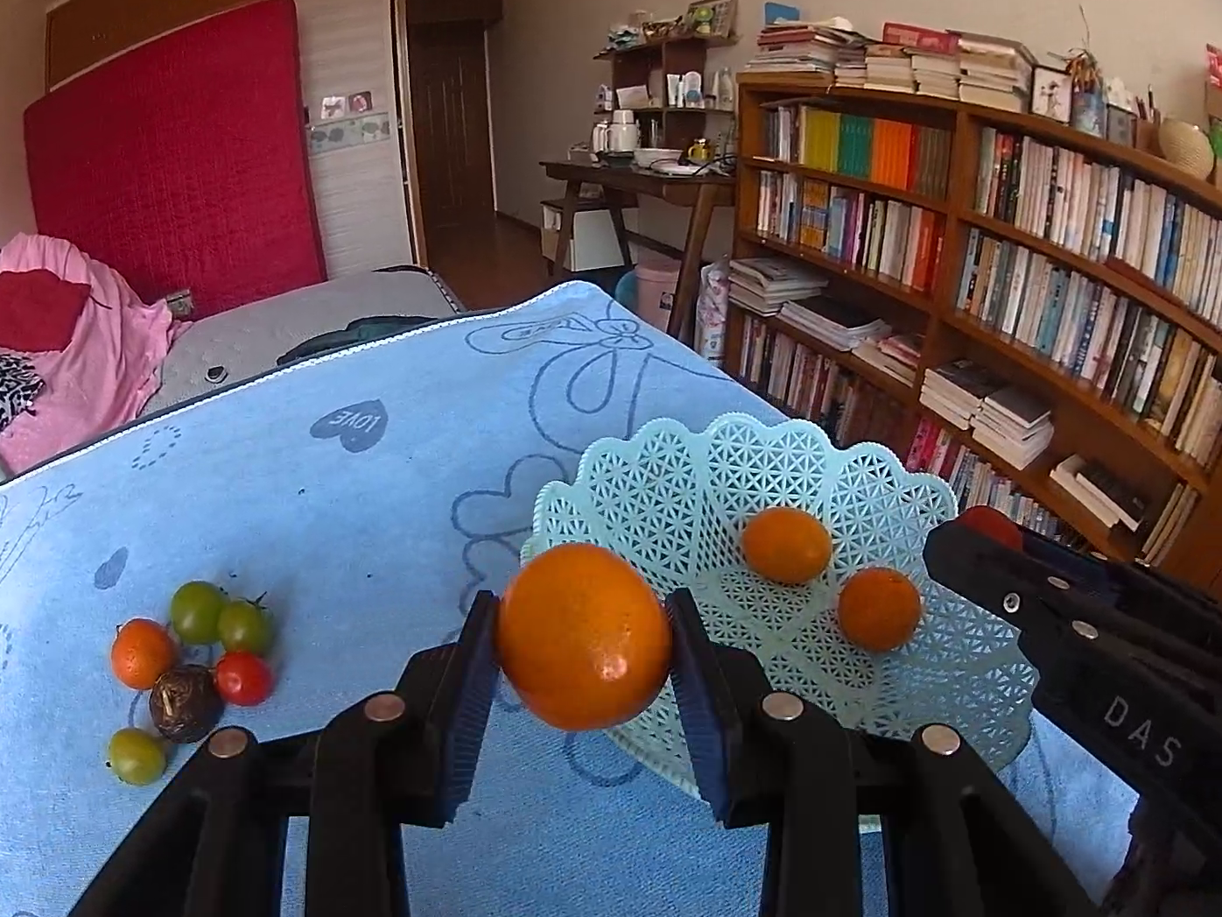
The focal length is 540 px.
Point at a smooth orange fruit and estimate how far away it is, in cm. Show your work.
Position in the image: (580, 625)
Edge pixels: (510, 682), (653, 594)
Apparent size = √((653 - 510)² + (682 - 594)²) = 168 px
Physical size ≈ 3.4 cm
Depth = focal length × physical size / apparent size = 540 × 3.4 / 168 = 10.9 cm
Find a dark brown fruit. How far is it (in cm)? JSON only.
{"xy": [186, 705], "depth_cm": 17.5}
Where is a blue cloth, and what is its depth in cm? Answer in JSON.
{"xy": [367, 487], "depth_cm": 32.6}
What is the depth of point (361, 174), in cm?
273.0
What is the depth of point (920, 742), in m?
0.064
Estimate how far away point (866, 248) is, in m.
1.295
